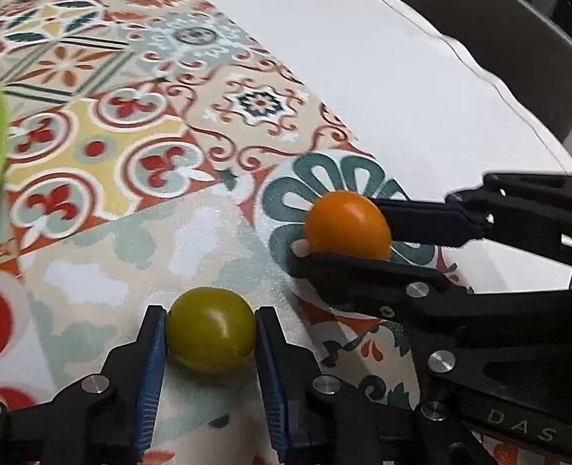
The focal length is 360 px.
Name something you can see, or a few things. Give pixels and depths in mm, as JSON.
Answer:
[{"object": "green fruit", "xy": [211, 335], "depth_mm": 102}]

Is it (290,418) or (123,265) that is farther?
(123,265)

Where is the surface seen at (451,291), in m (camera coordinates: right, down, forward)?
(0.052, 0.018, 0.103)

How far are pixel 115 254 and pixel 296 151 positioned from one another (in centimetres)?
10.8

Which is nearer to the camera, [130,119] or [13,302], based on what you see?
[13,302]

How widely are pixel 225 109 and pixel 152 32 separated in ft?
0.353

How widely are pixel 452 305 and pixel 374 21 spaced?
0.358 metres

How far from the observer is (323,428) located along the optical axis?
7.3 cm

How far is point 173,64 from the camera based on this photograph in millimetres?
211

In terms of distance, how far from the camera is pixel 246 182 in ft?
0.562

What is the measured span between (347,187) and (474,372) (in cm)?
12.7

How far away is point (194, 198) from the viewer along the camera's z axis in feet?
0.520

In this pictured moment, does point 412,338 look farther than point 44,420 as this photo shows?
Yes

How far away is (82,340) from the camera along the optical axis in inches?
4.44

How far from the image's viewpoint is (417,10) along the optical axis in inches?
16.43

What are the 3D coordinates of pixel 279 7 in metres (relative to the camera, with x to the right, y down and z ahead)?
(0.004, -0.215, 0.303)

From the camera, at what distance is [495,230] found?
13.1 cm

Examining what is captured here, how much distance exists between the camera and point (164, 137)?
174 mm
